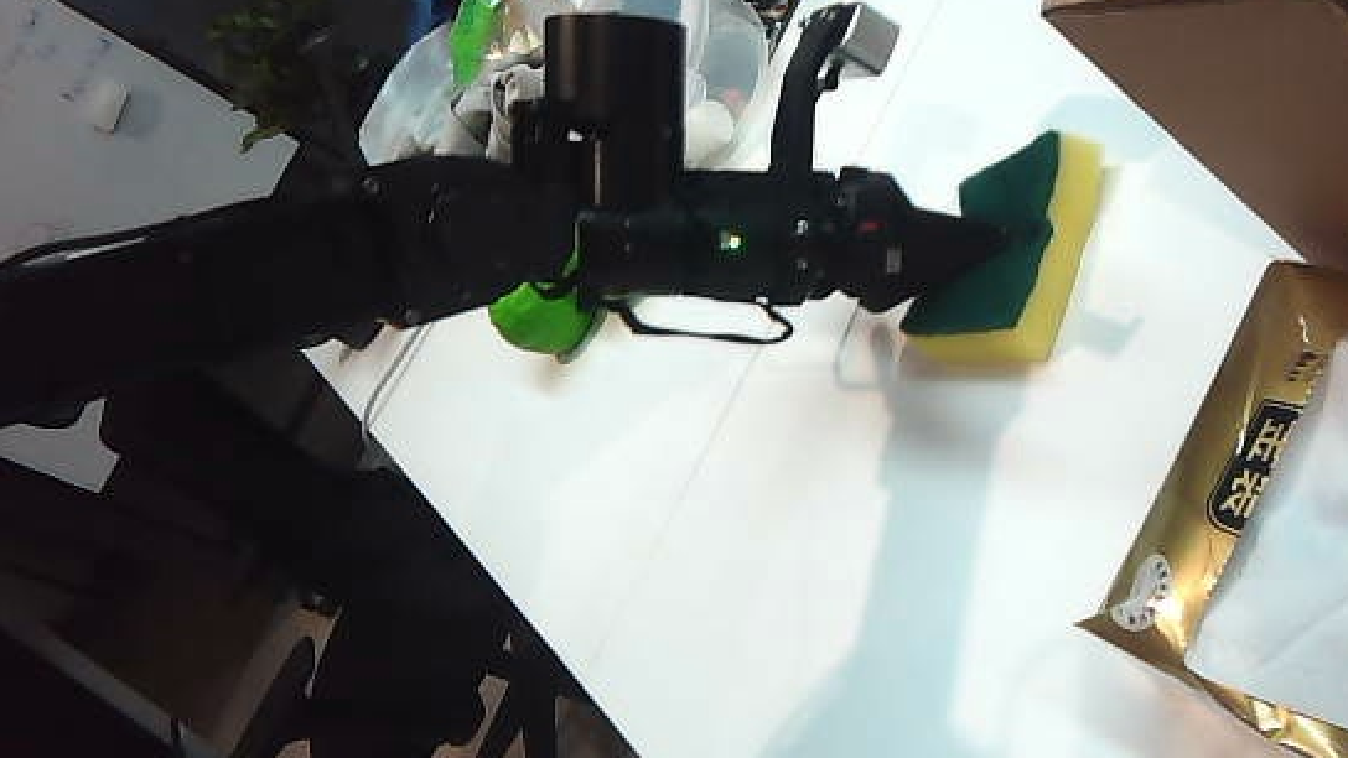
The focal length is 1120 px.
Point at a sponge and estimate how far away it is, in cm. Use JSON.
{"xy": [1046, 268], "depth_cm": 49.1}
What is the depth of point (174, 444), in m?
1.51
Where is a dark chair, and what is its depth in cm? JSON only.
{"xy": [330, 667], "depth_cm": 178.6}
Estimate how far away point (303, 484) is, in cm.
176.3
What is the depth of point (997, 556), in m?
0.47
